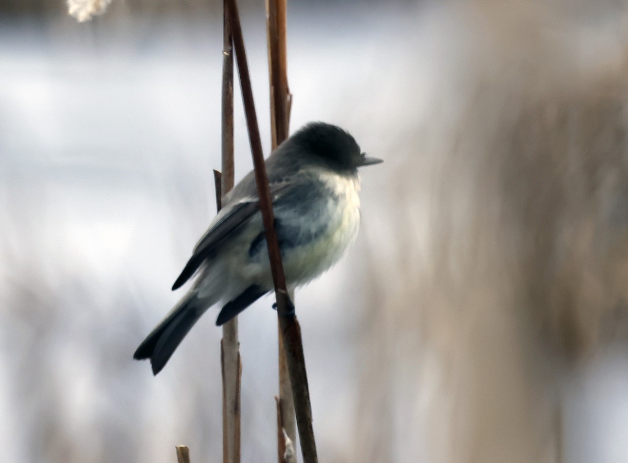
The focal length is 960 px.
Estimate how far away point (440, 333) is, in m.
0.609
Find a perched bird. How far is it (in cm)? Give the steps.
Position in the image: (299, 229)
Endpoints: (138, 359), (357, 145)
Size in pixels = √((357 − 138)² + (359 − 145)²) = 306 px
Physical size ≈ 14.7 cm
Distance = focal length × physical size ÷ size in pixels = 960 × 14.7 ÷ 306 = 46.1 cm
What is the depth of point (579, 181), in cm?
61.7
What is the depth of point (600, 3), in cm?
65.2
